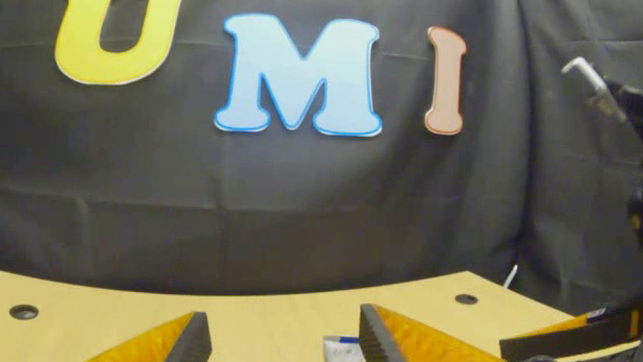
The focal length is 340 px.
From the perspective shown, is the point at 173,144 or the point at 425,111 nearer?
the point at 173,144

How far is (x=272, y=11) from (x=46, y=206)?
811 millimetres

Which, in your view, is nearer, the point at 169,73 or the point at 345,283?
the point at 169,73

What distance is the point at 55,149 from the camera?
1.992ft

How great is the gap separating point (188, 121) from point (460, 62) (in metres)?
0.813

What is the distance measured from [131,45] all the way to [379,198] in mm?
780

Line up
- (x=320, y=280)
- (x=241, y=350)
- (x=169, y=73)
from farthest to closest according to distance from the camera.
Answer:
1. (x=320, y=280)
2. (x=169, y=73)
3. (x=241, y=350)

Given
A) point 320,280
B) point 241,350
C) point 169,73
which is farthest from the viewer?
point 320,280

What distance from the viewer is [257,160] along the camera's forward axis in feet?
2.519

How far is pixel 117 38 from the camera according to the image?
655 mm

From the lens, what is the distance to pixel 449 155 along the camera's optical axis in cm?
91.7

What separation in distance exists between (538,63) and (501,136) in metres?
0.373

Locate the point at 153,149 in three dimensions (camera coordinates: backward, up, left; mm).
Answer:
(-692, 78, 383)

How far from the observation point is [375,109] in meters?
0.841

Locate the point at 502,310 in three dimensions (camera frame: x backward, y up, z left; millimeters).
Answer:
(-684, -364, -456)

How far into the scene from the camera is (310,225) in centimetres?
81.4

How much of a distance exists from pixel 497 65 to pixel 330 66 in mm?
612

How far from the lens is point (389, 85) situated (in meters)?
0.848

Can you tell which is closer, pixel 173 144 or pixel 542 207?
pixel 173 144

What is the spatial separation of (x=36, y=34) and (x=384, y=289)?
123.0cm

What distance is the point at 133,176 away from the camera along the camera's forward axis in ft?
2.229

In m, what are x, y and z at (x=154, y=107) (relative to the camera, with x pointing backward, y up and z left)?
(-0.686, 0.190, 0.384)

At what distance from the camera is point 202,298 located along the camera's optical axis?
0.676 meters
